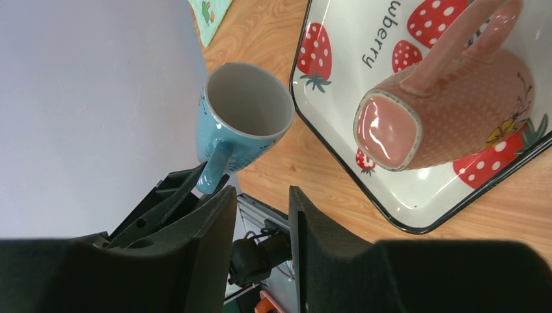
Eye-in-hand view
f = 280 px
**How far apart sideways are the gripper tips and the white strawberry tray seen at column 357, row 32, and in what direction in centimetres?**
9.5 cm right

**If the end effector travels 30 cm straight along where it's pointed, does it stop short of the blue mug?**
nope

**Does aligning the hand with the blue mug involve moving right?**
nope

